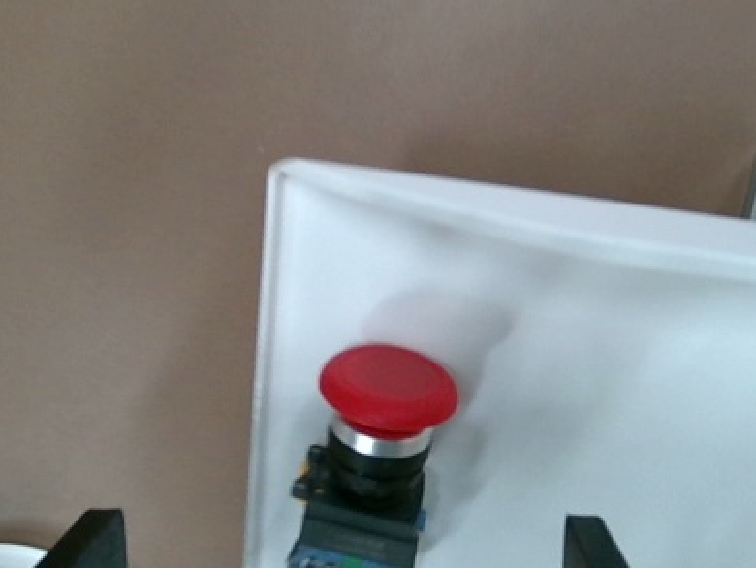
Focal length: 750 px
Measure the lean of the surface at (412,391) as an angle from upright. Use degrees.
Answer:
16 degrees
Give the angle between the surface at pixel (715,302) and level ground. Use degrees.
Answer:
14 degrees
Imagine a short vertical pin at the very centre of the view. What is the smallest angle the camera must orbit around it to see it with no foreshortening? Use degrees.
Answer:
70 degrees
